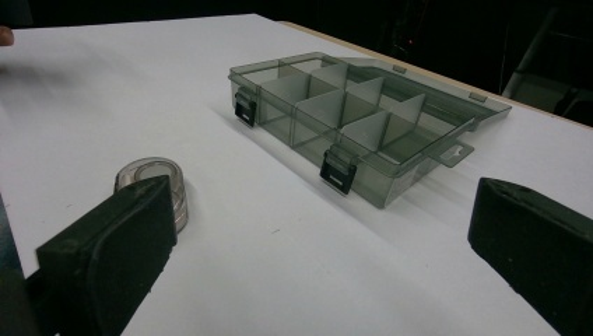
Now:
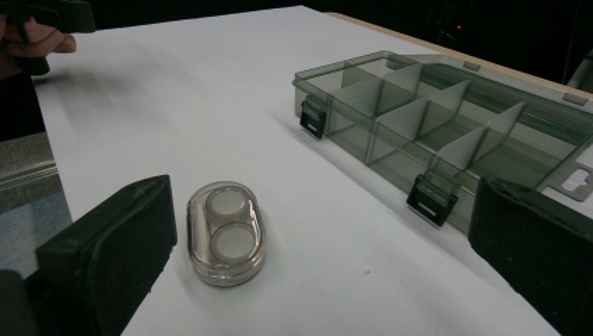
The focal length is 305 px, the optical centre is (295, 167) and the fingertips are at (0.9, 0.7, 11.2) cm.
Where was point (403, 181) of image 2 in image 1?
[319, 159]
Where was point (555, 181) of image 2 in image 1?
[435, 152]
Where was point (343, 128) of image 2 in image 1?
[275, 118]
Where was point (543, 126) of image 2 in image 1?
[440, 114]
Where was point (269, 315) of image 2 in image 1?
[185, 264]
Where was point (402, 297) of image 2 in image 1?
[304, 248]
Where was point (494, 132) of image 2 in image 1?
[398, 118]
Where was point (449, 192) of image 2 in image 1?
[348, 162]
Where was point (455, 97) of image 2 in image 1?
[372, 91]
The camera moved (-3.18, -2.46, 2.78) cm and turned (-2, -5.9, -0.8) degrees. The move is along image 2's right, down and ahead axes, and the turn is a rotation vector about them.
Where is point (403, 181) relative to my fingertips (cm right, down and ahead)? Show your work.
Match in image 1: (319, 159)
Lens distortion: small
With the camera's turn undone = (319, 159) rotated by (2, 5.9, 0.8) degrees = (351, 149)
Disparity in x = 351 − 403 = -52 px
Pixels from centre = 351 − 295 = 56 px
Depth = (focal length × move right − pixels from centre × move ahead) / disparity = (305 × (-3.18) − 56 × 2.78) / (-52) = (-969.9 − 155.68) / (-52) = -1125.58 / (-52) = 21.6 cm
Right of the camera = (x − centre x) × depth / focal length = (403 − 295) × 21.6 / 305 = 7.6 cm
Down from the camera = (y − centre y) × depth / focal length = (181 − 167) × 21.6 / 305 = 1.0 cm
Offset = (right, down, depth) − fingertips = (7.6, 1.0, 21.6) − (0.9, 0.7, 11.2) = (6.7, 0.3, 10.4) cm
Between the fingers? no
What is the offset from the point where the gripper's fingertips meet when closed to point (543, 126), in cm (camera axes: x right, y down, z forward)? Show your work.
Match in image 1: (440, 114)
Lens distortion: small
With the camera's turn undone = (440, 114) rotated by (2, 5.9, 0.8) degrees = (483, 102)
Disparity in x = 483 − 543 = -60 px
Pixels from centre = 483 − 295 = 188 px
Depth = (focal length × move right − pixels from centre × move ahead) / disparity = (305 × (-3.18) − 188 × 2.78) / (-60) = (-969.9 − 522.64) / (-60) = -1492.54 / (-60) = 24.9 cm
Right of the camera ≈ 20.4 cm
Down from the camera ≈ -3.4 cm
Offset = (right, down, depth) − fingertips = (20.4, -3.4, 24.9) − (0.9, 0.7, 11.2) = (19.5, -4.1, 13.7) cm
Between the fingers? no
